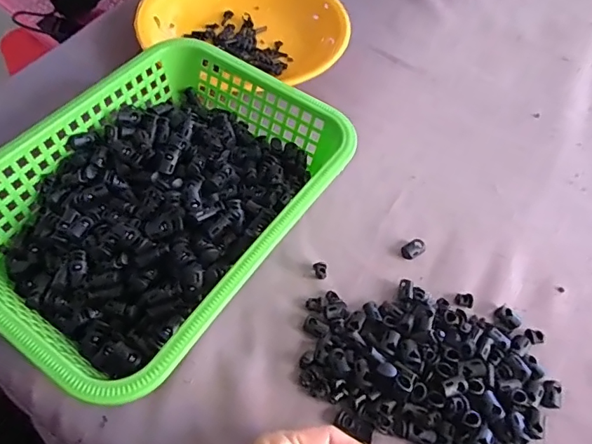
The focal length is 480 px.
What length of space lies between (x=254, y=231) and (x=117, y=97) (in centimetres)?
19.1

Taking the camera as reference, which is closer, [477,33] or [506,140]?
[506,140]

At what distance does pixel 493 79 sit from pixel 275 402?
46.7cm

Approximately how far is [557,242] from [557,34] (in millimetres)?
348

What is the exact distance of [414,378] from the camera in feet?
1.150

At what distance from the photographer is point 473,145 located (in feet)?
1.728

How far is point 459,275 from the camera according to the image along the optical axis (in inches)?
17.02

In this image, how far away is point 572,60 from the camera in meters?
0.626

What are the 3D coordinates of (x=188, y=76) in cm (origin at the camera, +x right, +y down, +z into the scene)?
(-10.8, -14.6, 47.0)

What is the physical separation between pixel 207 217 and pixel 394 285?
175 mm

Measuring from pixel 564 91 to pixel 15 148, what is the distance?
0.594 meters

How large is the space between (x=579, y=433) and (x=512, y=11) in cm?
55.7

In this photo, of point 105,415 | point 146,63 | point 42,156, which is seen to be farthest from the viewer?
point 146,63

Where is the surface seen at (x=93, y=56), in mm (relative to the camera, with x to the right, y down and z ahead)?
(-264, -215, 603)

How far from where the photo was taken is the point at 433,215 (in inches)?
18.37

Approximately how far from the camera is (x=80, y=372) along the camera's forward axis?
27.8cm

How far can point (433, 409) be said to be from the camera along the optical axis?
0.348 m

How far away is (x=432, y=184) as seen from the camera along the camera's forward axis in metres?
0.486

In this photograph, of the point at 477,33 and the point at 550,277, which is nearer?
the point at 550,277

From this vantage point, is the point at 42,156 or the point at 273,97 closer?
the point at 42,156

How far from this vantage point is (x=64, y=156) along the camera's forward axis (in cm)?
39.6

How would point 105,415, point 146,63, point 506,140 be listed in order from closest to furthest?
1. point 105,415
2. point 146,63
3. point 506,140

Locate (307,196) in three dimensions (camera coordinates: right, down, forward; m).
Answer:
(0.008, -0.020, 0.362)
